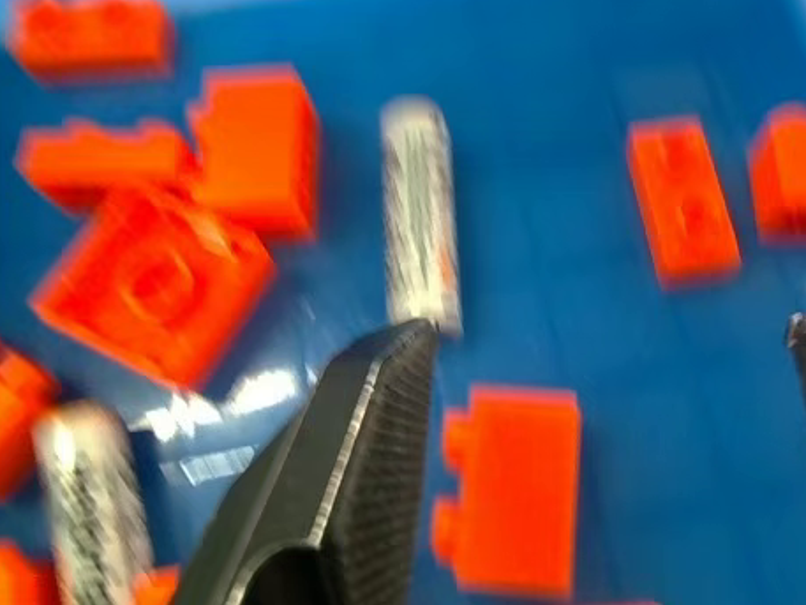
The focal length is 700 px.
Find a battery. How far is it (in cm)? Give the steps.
Position in the image: (413, 127)
Edges: (384, 218), (453, 215)
Span in the image = sqrt((453 - 384)**2 + (218 - 215)**2) = 69 px
True span ~ 1.5 cm
Depth = focal length * true span / span in the image = 700 * 1.5 / 69 = 15.2 cm
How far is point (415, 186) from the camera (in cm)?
15.4
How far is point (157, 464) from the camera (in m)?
0.142
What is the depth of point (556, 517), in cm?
12.3
